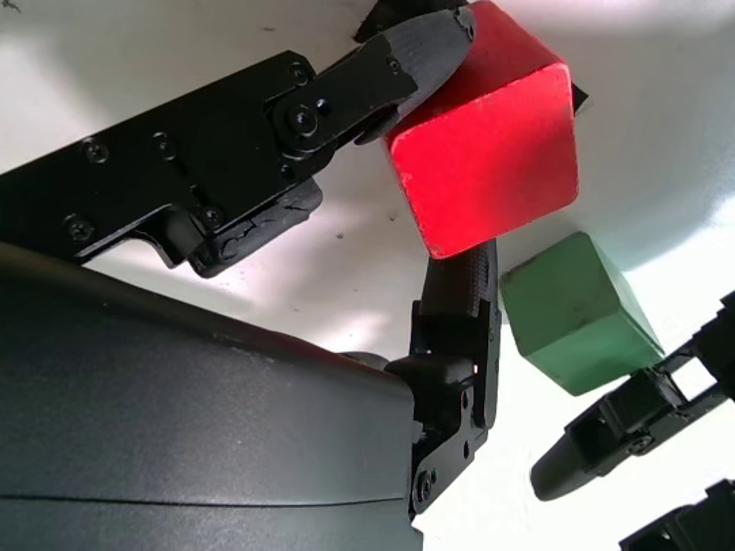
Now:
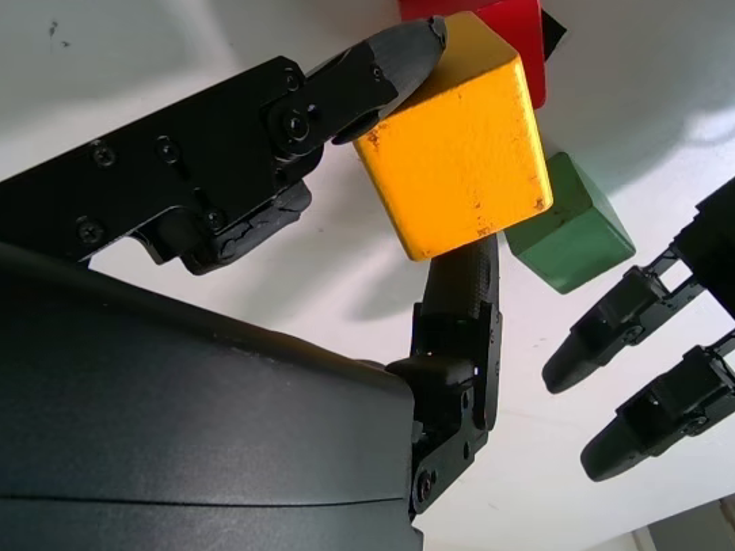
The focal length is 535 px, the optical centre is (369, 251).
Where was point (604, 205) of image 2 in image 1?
[629, 301]
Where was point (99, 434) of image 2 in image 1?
on the gripper
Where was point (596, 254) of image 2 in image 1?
[614, 357]
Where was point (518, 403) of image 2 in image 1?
[520, 487]
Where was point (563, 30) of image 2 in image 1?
[584, 96]
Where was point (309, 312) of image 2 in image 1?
hidden
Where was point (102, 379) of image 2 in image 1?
on the gripper
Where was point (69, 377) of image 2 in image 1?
on the gripper
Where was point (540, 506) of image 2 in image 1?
out of view
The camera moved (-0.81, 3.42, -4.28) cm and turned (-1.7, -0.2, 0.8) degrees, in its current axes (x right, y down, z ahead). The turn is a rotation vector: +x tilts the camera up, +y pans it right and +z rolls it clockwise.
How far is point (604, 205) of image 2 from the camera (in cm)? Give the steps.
Same point in image 1: (629, 301)
Lens distortion: small
With the camera's turn undone = (629, 301) rotated by (1.7, 0.2, -0.8) degrees = (631, 281)
Parallax in y = 281 - 205 = 76 px
Pixels from centre = 281 - 251 = 30 px
Depth = (focal length * move down - pixels from centre * move ahead) / parallax = (535 * 3.42 - 30 * (-4.28)) / 76 = (1829.7 - (-128.4)) / 76 = 1958.1 / 76 = 25.8 cm
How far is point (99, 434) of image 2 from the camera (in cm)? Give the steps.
Same point in image 1: it moves with the camera, so can't triangulate
Depth ≈ 5.4 cm
